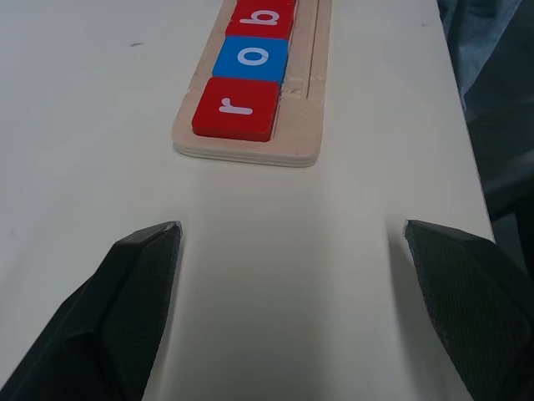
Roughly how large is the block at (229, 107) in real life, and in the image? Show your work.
Actual size ≈ 3.2 cm
Edges: (197, 105), (276, 112)
Size in pixels = √((276 − 197)² + (112 − 105)²) = 79 px
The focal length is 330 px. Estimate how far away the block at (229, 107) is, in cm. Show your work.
Depth = focal length × actual size ÷ size in pixels = 330 × 3.2 ÷ 79 = 13.4 cm
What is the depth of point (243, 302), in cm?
10.3
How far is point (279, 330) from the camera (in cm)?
9.8
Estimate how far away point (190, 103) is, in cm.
14.0
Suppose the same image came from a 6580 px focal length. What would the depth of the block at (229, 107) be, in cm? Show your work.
Depth = focal length × actual size ÷ size in pixels = 6580 × 3.2 ÷ 79 = 266.5 cm
